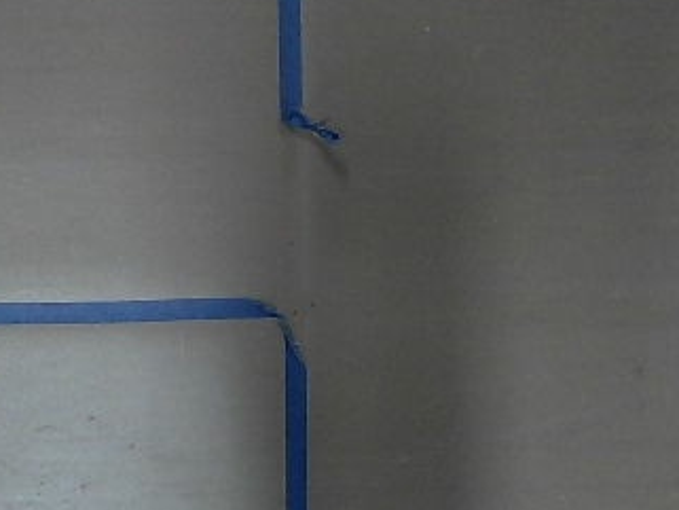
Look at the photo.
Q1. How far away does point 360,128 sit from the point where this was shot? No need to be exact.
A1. The camera sees point 360,128 at a depth of 45 cm.

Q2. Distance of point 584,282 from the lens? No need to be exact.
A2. The distance between the lens and point 584,282 is 47 cm.

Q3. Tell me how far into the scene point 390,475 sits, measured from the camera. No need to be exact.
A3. Point 390,475 sits 47 cm from the camera.

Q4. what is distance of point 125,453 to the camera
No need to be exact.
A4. The camera is separated from point 125,453 by 45 cm.

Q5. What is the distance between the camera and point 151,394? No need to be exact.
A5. The distance between the lens and point 151,394 is 45 cm.

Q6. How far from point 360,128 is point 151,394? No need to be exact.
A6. Taking depth into account, point 151,394 and point 360,128 are 16 cm apart.

